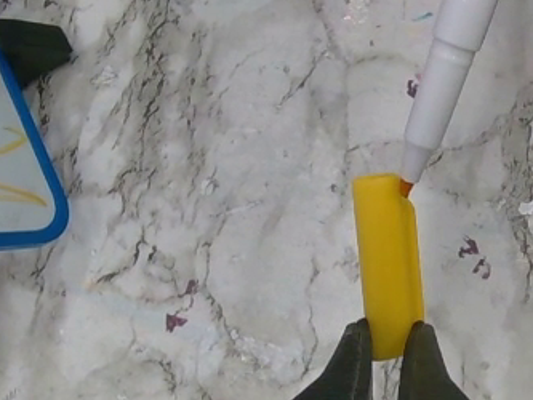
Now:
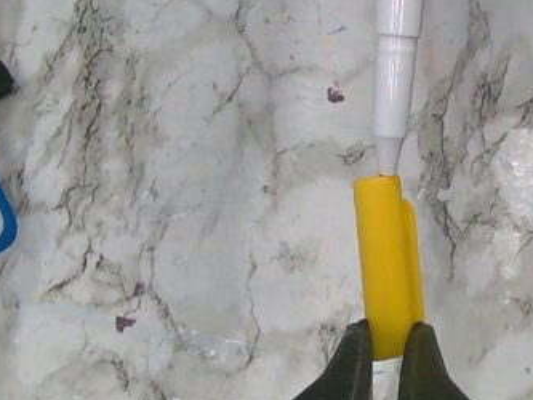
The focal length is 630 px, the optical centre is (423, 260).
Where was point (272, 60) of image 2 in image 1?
[350, 44]
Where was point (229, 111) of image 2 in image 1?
[300, 98]
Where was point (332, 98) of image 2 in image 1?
[412, 92]
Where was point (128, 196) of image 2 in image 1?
[187, 184]
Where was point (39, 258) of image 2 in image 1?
[89, 245]
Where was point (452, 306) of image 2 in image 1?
[524, 331]
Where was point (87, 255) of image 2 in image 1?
[139, 245]
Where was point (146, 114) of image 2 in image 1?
[210, 95]
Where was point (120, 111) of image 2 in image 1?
[183, 90]
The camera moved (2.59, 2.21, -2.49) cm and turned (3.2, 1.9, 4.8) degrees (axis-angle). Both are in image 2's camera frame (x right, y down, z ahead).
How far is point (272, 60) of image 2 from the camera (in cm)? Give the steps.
In image 1: (350, 44)
Lens distortion: small
Without the rotation = (350, 44) rotated by (-3.2, -1.9, -4.8) degrees = (314, 89)
Shift in x = 314 - 272 = 42 px
Pixels from centre = 314 - 423 = -109 px
Depth = (focal length * move right - pixels from centre * move ahead) / shift = (630 * 2.59 - (-109) * (-2.49)) / 42 = (1631.7 - 271.41) / 42 = 1360.29 / 42 = 32.4 cm
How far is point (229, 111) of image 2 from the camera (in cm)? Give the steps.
In image 1: (300, 98)
Lens distortion: small
Without the rotation = (300, 98) rotated by (-3.2, -1.9, -4.8) degrees = (268, 146)
Shift in x = 268 - 229 = 39 px
Pixels from centre = 268 - 423 = -155 px
Depth = (focal length * move right - pixels from centre * move ahead) / shift = (630 * 2.59 - (-155) * (-2.49)) / 39 = (1631.7 - 385.95) / 39 = 1245.75 / 39 = 31.9 cm
